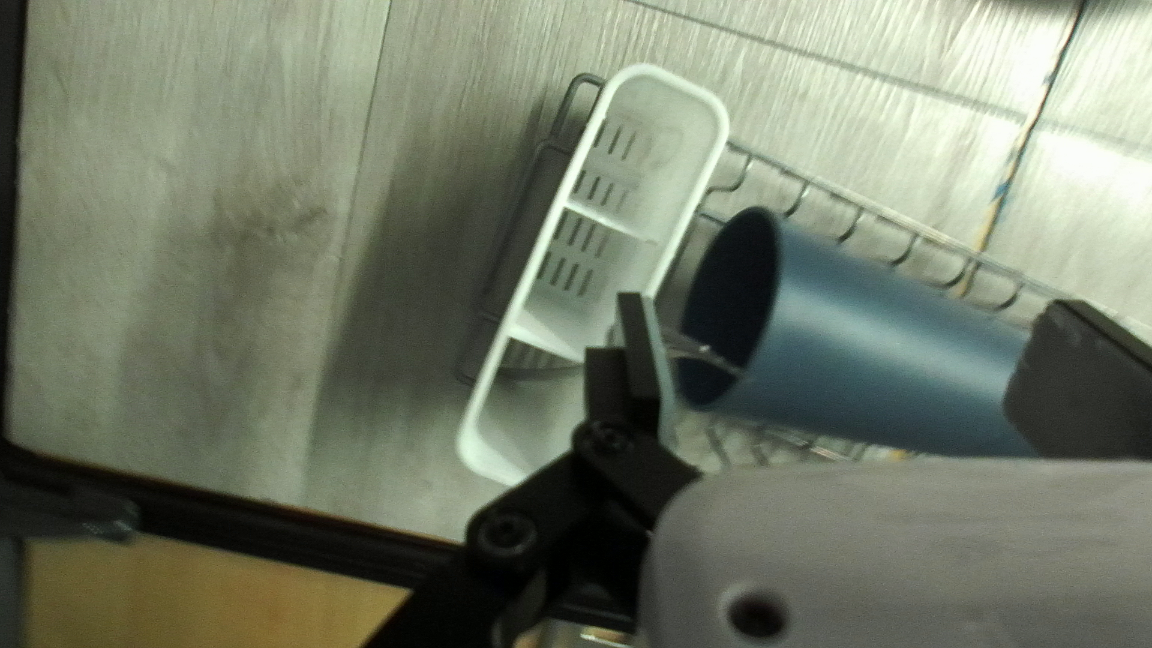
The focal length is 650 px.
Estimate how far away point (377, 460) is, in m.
0.36
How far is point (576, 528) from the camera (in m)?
0.10
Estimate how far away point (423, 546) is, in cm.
37.2
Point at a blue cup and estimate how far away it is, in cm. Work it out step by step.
Position in the image: (878, 363)
Edge pixels: (849, 438), (882, 266)
Size in pixels = √((882 - 849)² + (438 - 266)²) = 175 px
Actual size ≈ 7.6 cm
Distance = focal length · actual size / size in pixels = 650 · 7.6 / 175 = 28.2 cm
